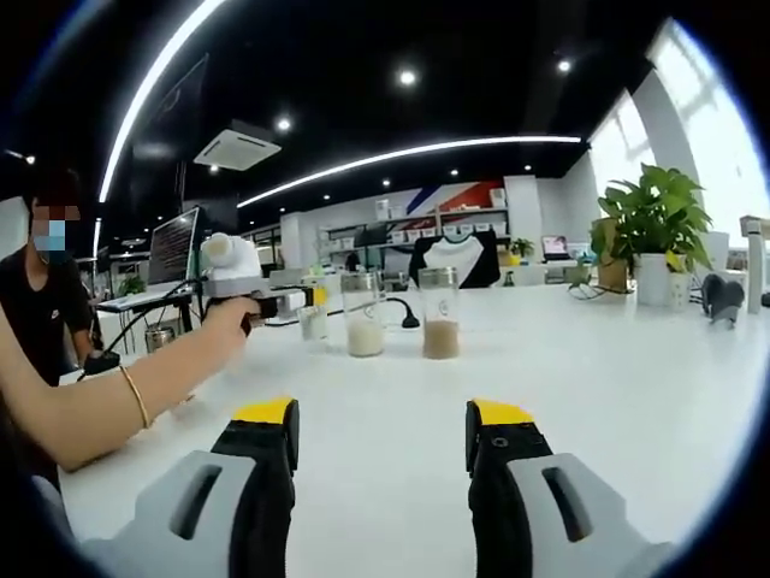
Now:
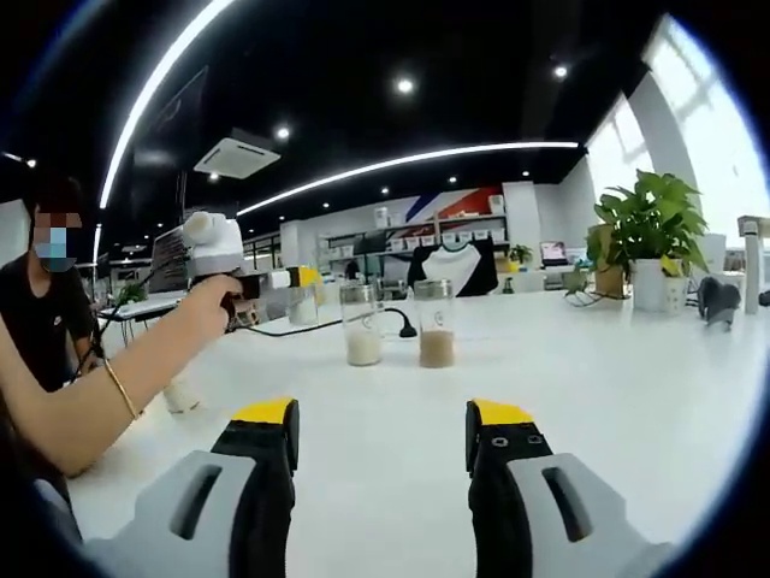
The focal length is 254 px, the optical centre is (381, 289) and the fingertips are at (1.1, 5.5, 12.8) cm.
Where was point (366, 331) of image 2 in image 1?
[368, 321]
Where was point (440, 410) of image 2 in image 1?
[442, 403]
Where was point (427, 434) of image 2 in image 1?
[432, 428]
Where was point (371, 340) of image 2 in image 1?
[372, 330]
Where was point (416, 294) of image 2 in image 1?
[420, 283]
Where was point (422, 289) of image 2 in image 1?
[427, 276]
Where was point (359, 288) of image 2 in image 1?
[361, 276]
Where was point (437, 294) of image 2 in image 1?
[442, 282]
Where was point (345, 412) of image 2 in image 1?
[347, 404]
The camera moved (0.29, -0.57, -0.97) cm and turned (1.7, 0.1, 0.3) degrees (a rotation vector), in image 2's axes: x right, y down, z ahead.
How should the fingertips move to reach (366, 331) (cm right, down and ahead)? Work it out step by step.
Same point in image 1: (368, 321)
Lens distortion: small
With the camera's turn undone = (368, 321) rotated by (-1.7, -0.1, -0.3) degrees = (368, 329)
Parallax in x = 368 - 366 = 2 px, too small to triangulate
Estimated depth ≈ 37.1 cm
Right of the camera ≈ -2.3 cm
Down from the camera ≈ 6.3 cm
From the fingertips = (right, down, depth) - fingertips = (-2.3, 6.3, 37.1) - (1.1, 5.5, 12.8) = (-3.4, 0.8, 24.3) cm
Would the fingertips close on that exact spot? no
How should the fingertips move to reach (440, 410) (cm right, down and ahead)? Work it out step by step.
Same point in image 1: (442, 403)
Lens distortion: small
With the camera's turn undone = (442, 403) rotated by (-1.7, -0.1, -0.3) degrees = (443, 412)
Parallax in x = 443 - 440 = 3 px, too small to triangulate
Estimated depth ≈ 23.2 cm
Right of the camera ≈ 6.0 cm
Down from the camera ≈ 12.2 cm
From the fingertips = (right, down, depth) - fingertips = (6.0, 12.2, 23.2) - (1.1, 5.5, 12.8) = (4.9, 6.7, 10.4) cm
Would the fingertips close on that exact spot? no
